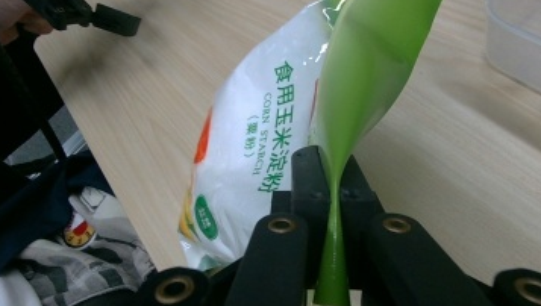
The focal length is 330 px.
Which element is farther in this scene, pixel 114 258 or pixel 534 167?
pixel 114 258

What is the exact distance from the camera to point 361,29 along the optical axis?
3.77 inches

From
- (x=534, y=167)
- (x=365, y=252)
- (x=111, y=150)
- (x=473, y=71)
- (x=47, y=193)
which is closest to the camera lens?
(x=365, y=252)

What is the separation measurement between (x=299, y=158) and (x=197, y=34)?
0.964ft

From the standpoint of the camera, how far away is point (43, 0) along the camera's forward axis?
0.985ft

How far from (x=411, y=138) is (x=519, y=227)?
0.08 meters

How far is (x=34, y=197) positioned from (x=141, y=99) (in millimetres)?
160

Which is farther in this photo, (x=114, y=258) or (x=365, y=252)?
(x=114, y=258)

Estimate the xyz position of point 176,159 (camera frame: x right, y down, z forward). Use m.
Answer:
(-0.081, 0.006, 0.292)

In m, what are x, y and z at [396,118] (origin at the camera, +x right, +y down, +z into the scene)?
(0.088, -0.024, 0.225)

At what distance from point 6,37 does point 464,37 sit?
43.1 cm

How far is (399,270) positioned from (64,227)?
1.267 ft

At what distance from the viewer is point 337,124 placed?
93 mm

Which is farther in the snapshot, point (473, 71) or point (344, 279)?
point (473, 71)

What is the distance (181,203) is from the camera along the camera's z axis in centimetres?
27.1

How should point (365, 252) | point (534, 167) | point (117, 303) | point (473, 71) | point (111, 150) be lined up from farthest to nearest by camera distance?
point (111, 150)
point (117, 303)
point (473, 71)
point (534, 167)
point (365, 252)

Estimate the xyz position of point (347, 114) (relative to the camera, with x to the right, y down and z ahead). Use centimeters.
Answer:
(2.2, -1.1, 9.3)

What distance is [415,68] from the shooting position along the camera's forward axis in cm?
23.3

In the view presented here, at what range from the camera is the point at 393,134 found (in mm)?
222

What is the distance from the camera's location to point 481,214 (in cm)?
18.1

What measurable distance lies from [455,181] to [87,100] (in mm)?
378

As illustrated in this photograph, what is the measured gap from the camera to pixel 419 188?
0.659ft

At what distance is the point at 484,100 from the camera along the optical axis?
205 mm
